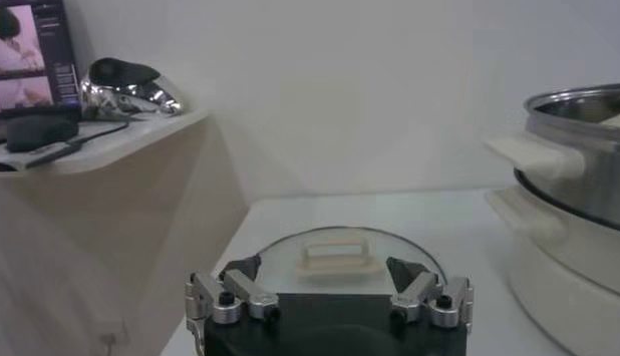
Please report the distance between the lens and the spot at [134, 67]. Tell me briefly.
The spot at [134, 67] lies at roughly 0.611 m from the camera.
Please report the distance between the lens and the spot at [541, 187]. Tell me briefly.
The spot at [541, 187] lies at roughly 0.300 m from the camera.
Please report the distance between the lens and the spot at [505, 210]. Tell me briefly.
The spot at [505, 210] lies at roughly 0.320 m from the camera.
